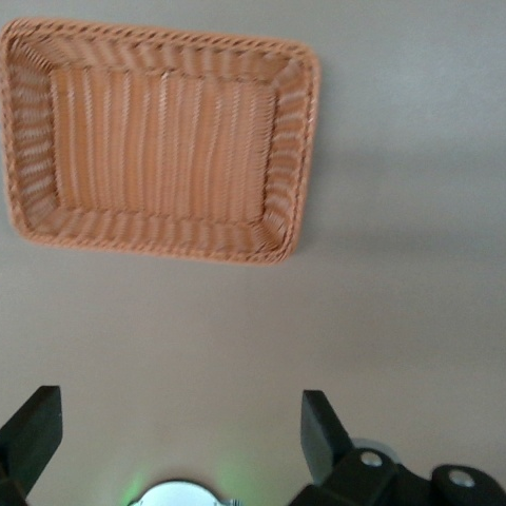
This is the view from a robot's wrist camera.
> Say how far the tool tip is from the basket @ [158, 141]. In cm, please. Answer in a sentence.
Measured at the fingertips, my distance to the basket is 40.2 cm.
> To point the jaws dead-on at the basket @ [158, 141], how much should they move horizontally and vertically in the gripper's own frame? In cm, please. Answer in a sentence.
In the gripper's own frame, pointing the fingers straight at the basket @ [158, 141] calls for a shift of 5.1 cm left and 17.5 cm up.
